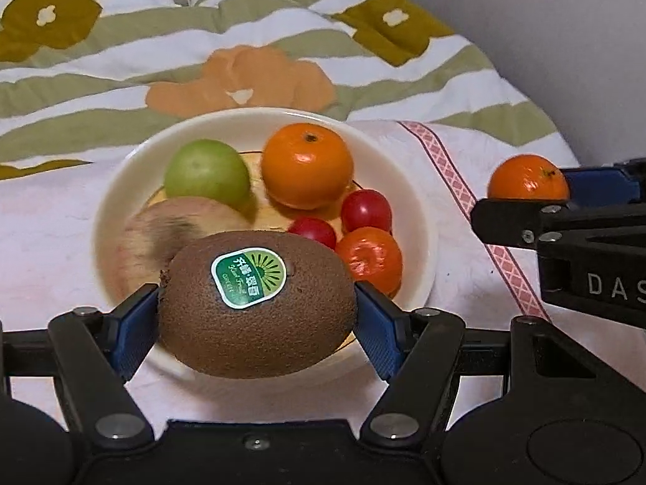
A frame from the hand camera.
From the camera's view, which side of the orange near column 308, row 166 faces away from the apple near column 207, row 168, right or left, so a sideways reach there won't hit the apple?
right
If the image is cropped to the columns between its left edge and the apple's center, is the orange near column 308, row 166's center inside the crop?
no
With pixel rows counted downward from the top edge, which has the smaller row number, the apple or the kiwi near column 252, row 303?
the apple
Would a camera move just long enough to touch the orange near column 308, row 166 be too short to touch the kiwi?
no
Suppose both were swapped for identical balls at the same spots. Which ball would appear tinier, the kiwi or the orange near column 308, row 166?
the orange
